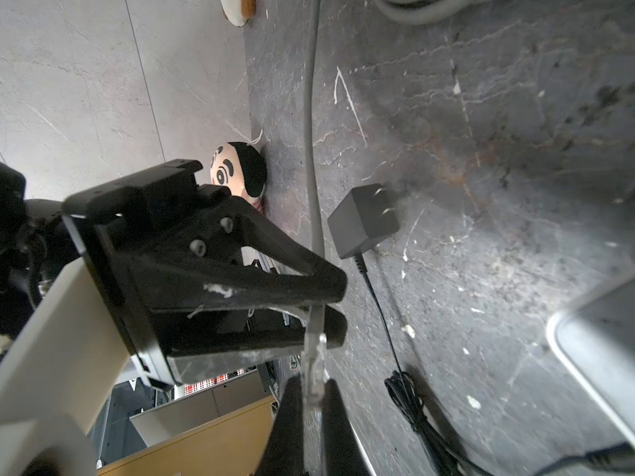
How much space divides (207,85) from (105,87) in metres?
0.176

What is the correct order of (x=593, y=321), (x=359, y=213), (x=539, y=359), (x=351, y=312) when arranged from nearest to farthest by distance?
1. (x=593, y=321)
2. (x=539, y=359)
3. (x=359, y=213)
4. (x=351, y=312)

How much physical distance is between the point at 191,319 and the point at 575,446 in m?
0.170

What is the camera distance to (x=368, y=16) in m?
0.169

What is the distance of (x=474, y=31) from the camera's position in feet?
0.372

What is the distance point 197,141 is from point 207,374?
1.898 ft

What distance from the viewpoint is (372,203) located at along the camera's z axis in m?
0.173

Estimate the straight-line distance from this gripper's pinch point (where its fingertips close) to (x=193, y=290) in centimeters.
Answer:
5.6

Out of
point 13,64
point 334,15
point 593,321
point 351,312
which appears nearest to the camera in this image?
point 593,321

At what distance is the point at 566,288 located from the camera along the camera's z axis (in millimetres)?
100

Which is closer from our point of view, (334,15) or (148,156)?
(334,15)

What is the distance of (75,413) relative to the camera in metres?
0.090

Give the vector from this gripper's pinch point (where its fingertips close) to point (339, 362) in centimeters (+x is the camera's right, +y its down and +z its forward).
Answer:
(2.8, 8.8, 22.3)

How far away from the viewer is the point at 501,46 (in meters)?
0.105

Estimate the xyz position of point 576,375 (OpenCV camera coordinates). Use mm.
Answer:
(79, 39, 82)

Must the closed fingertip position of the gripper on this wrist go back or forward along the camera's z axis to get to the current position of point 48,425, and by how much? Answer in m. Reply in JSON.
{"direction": "back", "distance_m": 0.027}

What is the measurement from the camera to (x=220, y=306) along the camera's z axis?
0.104 metres

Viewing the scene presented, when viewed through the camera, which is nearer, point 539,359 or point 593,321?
point 593,321

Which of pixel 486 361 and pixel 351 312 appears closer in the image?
pixel 486 361

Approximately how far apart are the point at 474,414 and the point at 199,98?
63.7cm

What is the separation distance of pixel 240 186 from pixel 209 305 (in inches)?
14.54

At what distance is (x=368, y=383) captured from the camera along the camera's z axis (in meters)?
0.261

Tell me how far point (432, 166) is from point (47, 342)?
0.571 ft

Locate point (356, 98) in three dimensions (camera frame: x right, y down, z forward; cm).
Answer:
(2.9, -9.6, 19.6)

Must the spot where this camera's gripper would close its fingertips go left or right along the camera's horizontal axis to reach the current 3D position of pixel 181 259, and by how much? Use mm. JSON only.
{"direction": "left", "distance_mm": 50}

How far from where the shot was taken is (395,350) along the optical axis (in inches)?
8.20

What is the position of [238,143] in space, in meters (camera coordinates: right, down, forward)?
(-0.140, -0.155, 0.468)
